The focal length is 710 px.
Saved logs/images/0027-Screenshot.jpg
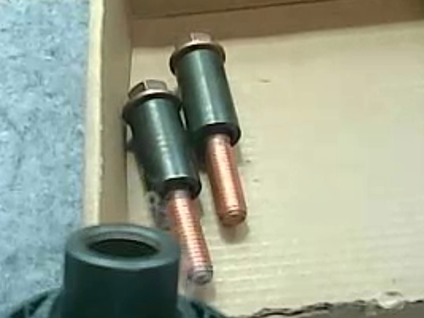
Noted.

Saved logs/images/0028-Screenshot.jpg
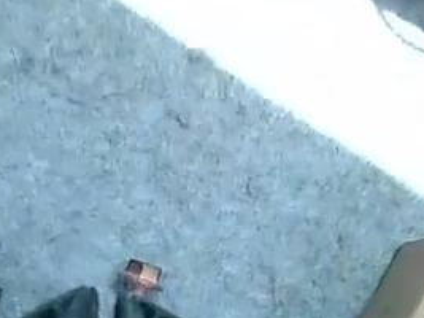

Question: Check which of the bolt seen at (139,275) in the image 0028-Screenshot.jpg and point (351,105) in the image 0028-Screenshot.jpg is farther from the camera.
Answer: Point (351,105) in the image 0028-Screenshot.jpg.

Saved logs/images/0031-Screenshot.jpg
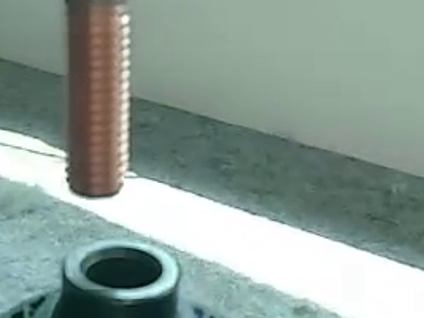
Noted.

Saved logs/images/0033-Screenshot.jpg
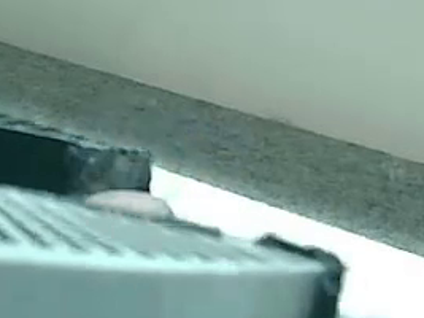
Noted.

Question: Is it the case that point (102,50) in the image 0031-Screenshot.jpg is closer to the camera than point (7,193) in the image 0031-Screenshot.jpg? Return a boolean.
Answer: True

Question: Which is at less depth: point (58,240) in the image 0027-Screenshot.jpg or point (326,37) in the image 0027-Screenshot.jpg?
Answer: Point (58,240) in the image 0027-Screenshot.jpg.

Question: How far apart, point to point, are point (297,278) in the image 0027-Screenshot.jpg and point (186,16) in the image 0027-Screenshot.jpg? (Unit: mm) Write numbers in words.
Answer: One hundred twenty-four millimetres.

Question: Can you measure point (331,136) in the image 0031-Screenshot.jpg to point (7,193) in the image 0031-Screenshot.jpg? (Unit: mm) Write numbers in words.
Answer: Two hundred twenty-eight millimetres.

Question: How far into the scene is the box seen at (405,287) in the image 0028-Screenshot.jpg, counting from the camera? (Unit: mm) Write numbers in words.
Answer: Two hundred ninety-four millimetres.

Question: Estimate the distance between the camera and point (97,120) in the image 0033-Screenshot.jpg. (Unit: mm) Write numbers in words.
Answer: Four hundred ninety-seven millimetres.

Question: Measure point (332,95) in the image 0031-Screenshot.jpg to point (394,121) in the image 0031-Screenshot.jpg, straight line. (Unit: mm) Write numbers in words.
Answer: Forty-four millimetres.

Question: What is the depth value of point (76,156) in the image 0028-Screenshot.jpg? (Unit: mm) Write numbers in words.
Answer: Three hundred fifteen millimetres.

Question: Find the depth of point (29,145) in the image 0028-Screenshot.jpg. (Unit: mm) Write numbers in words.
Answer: Three hundred twelve millimetres.

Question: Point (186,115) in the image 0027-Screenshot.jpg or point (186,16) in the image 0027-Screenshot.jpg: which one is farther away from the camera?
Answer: Point (186,16) in the image 0027-Screenshot.jpg.

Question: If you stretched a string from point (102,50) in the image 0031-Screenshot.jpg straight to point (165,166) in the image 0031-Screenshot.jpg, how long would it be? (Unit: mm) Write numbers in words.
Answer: Three hundred seventy-one millimetres.

